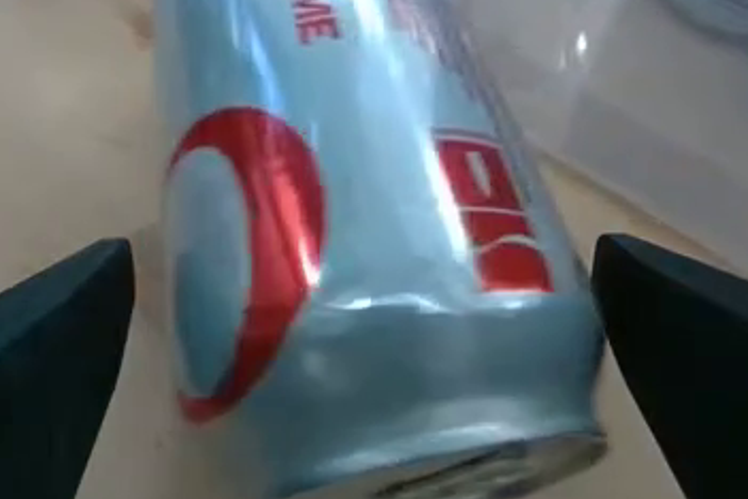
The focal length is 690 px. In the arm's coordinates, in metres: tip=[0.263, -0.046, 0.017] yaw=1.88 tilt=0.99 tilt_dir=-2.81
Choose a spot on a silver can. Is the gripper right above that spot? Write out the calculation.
Silver can: at (352, 161)
Going straight down, the gripper lands at: (384, 275)
Gap right in the picture ≈ -0.005 m
Gap up in the picture ≈ 0.004 m
Picture right, in the arm's axes = (cos(yaw), sin(yaw)) = (cos(1.88), sin(1.88)) = (-0.304, 0.953)
Picture up, in the arm's axes = (-sin(yaw), cos(yaw)) = (-0.953, -0.304)
Move = gap right × picture right + gap up × picture up = -0.005 × (-0.304, 0.953) + 0.004 × (-0.953, -0.304) = (-0.002, -0.006) m
New position = tip + move = (0.263, -0.046) + (-0.002, -0.006) = (0.261, -0.052) m
Distance to move = √((-0.002)² + (-0.006)²) = 0.006 m
Lined up (within 0.02 m)? 0.006 < 0.02, so yes
